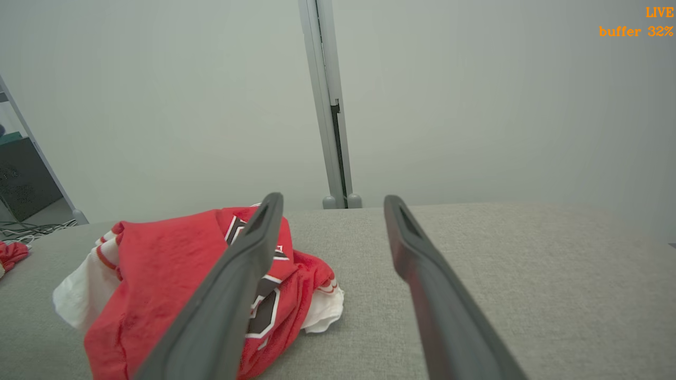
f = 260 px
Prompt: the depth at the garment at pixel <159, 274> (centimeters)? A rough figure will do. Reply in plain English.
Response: Somewhere near 15 centimeters.

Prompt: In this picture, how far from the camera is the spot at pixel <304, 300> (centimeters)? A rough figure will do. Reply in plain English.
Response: 21 centimeters, roughly.

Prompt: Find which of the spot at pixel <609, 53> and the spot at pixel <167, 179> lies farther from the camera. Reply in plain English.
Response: Probably the spot at pixel <167, 179>.

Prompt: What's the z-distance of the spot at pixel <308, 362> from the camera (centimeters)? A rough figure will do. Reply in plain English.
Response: 20 centimeters or so.

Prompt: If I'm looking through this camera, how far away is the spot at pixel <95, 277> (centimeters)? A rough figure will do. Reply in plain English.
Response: I'd estimate 17 centimeters.

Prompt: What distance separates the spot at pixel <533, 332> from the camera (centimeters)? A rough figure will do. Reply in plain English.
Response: Roughly 20 centimeters from the viewpoint.

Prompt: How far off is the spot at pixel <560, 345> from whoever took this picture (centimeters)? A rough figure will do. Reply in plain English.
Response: I'd estimate 19 centimeters.

